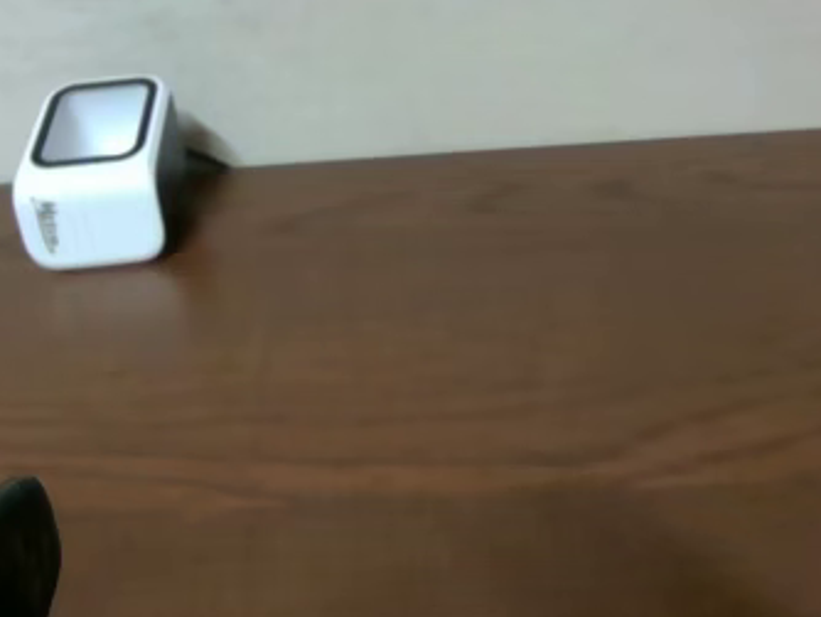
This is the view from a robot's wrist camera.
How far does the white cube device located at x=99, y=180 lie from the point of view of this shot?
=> 48.0 centimeters
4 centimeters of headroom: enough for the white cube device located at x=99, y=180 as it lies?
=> no
